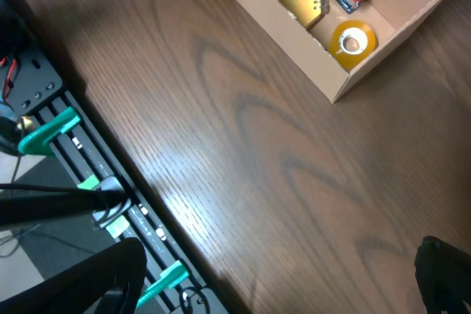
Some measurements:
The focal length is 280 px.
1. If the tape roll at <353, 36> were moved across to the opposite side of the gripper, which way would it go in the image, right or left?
Left.
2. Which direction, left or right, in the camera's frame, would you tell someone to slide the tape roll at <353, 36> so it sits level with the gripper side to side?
Left.
